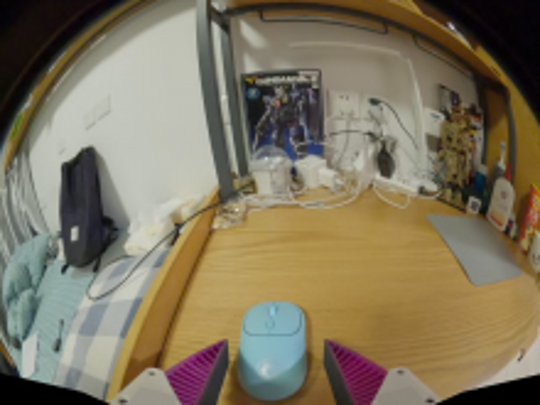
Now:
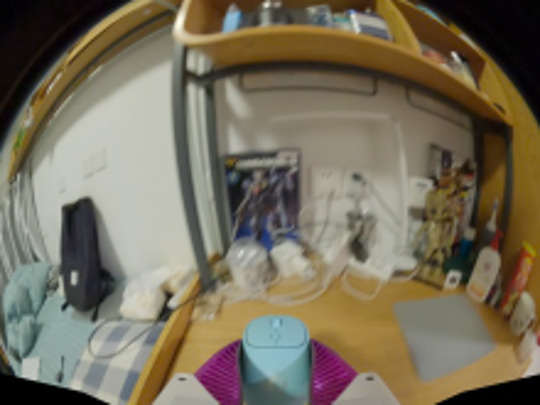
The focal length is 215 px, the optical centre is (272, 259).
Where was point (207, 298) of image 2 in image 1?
[229, 206]
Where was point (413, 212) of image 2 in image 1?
[430, 139]
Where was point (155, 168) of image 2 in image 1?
[165, 100]
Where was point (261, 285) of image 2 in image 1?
[289, 193]
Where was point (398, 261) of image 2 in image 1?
[422, 181]
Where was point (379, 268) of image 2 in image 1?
[406, 183]
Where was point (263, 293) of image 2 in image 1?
[292, 199]
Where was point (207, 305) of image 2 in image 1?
[230, 213]
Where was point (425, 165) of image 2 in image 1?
[437, 101]
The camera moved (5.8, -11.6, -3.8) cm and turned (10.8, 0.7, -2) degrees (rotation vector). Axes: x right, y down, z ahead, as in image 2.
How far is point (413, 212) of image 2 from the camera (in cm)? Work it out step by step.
Same point in image 1: (430, 139)
Lens distortion: too large to triangulate
Depth by eye ≈ 56.6 cm
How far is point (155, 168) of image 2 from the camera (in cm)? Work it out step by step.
Same point in image 1: (165, 100)
Lens distortion: too large to triangulate
Depth by eye ≈ 58.1 cm
